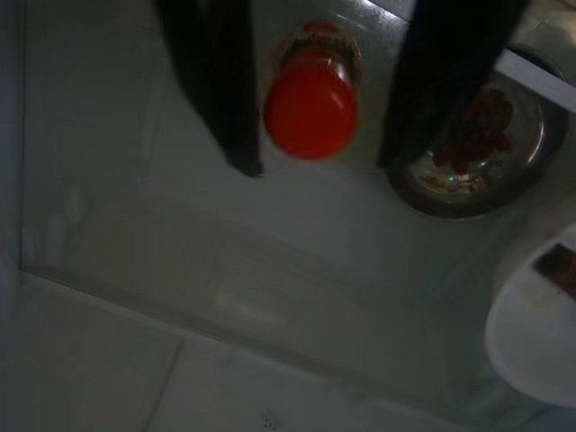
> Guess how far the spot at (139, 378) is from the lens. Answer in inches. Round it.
9 in.
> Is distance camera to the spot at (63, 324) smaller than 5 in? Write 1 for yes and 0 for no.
0
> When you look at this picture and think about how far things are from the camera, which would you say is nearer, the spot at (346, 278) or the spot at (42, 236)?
The spot at (42, 236).
